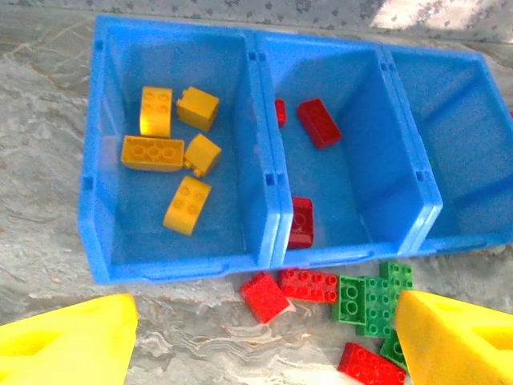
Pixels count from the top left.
The arm must reach the red lego at (x=325, y=134), starting from the yellow lego at (x=189, y=200); which direction across the image is that, right or left? Return JSON.
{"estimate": "right"}

Would the green brick at (x=348, y=310) get closer to the centre if the camera's view shifted left? Return JSON.
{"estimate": "no"}

Which way would you flick the green brick at (x=348, y=310), left or right from the camera's view, to shrink its gap to the small yellow plastic two-stud brick at (x=202, y=156)? Return JSON.
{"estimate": "left"}

Gripper's leading side when heading for the small yellow plastic two-stud brick at (x=202, y=156), camera view: right or left? Return JSON.
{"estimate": "left"}

